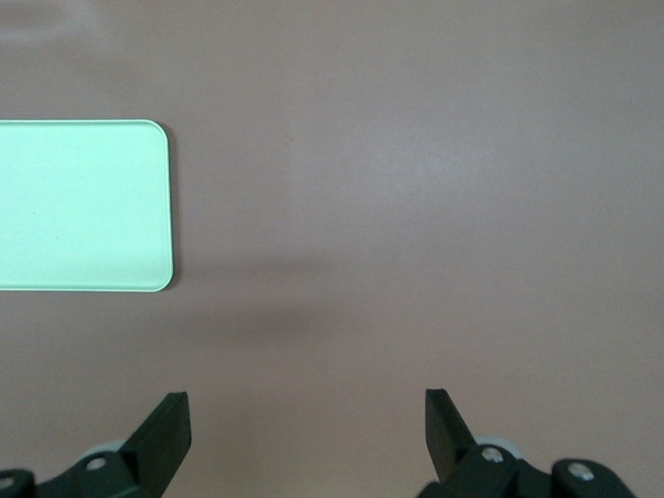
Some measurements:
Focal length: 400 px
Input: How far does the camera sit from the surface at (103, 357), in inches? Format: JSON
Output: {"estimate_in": 26.2}
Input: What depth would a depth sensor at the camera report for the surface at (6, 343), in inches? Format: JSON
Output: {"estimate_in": 26.3}
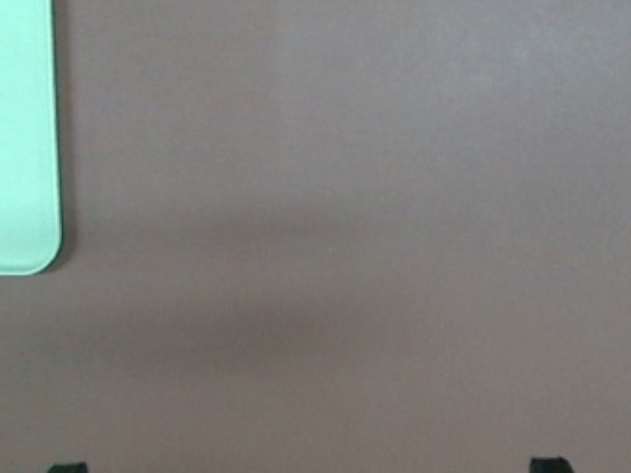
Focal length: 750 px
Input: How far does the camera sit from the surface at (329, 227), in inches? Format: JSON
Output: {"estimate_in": 24.9}
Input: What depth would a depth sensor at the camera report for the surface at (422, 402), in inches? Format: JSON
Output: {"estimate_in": 25.6}
